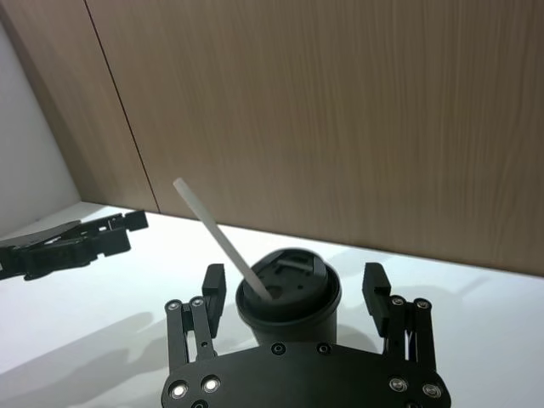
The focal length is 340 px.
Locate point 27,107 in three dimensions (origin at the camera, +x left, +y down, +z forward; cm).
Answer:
(61.4, -24.1, 82.5)

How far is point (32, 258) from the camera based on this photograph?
253 mm

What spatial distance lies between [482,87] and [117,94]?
61.7 cm

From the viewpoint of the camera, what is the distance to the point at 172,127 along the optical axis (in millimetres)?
607

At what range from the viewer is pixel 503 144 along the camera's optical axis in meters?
0.334

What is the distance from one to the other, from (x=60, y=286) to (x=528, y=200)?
0.661m

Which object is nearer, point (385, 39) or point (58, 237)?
point (58, 237)

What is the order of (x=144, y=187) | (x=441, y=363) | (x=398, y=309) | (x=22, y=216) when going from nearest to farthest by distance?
1. (x=398, y=309)
2. (x=441, y=363)
3. (x=144, y=187)
4. (x=22, y=216)

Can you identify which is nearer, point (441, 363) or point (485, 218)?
point (441, 363)

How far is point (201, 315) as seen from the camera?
0.146 metres

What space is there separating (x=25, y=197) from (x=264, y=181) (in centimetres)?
69.2

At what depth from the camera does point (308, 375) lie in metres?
0.113

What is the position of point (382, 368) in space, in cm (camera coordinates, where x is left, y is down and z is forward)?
(-3.8, 5.7, 11.6)

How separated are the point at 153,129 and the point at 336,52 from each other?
39.7cm

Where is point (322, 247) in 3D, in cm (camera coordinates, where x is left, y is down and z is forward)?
(-7.6, 6.8, 52.0)

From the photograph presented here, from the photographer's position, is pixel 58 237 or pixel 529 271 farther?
pixel 529 271

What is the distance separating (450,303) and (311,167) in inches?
9.58

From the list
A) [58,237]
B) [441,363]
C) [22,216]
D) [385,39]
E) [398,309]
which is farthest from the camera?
[22,216]

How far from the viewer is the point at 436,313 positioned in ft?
1.214

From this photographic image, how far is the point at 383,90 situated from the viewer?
0.374 metres

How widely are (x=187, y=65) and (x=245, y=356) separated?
50.2 cm

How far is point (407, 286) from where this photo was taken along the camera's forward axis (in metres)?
0.413

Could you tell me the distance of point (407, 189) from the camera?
1.350ft
